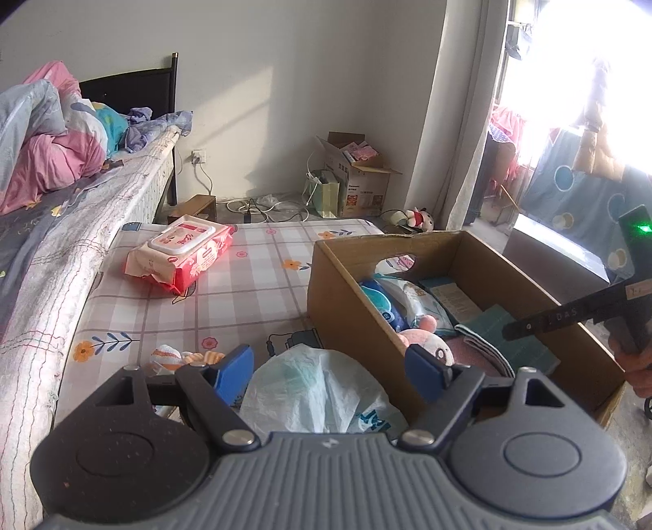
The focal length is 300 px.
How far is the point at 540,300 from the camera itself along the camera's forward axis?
37.2cm

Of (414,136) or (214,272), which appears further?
(414,136)

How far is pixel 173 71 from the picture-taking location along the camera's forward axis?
1255 millimetres

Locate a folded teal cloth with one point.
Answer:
(518,338)

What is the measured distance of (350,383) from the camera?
9.27 inches

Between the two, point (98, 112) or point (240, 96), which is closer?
point (98, 112)

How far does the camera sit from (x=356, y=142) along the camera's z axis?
6.418ft

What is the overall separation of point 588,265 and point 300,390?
1.426m

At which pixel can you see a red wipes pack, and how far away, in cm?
(183, 253), 42.3 cm

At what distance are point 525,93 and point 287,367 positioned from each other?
2872 millimetres

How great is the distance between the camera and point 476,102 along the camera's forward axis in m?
1.354

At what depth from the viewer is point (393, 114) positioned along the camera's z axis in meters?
1.652

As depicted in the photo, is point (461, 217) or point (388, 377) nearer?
point (388, 377)

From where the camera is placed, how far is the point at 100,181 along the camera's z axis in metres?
0.664

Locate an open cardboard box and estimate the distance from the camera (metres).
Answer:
(351, 310), 0.306 metres

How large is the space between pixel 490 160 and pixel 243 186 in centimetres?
168.7

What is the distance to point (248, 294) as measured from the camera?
1.469 feet

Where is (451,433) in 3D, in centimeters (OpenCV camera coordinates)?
(2.9, 3.7, 6.1)

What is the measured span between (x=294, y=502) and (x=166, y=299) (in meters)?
0.438

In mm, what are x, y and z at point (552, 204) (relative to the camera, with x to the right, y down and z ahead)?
(1806, -598, 1921)

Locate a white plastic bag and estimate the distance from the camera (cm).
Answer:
[314, 387], 20.9 cm

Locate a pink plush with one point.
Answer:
(428,347)
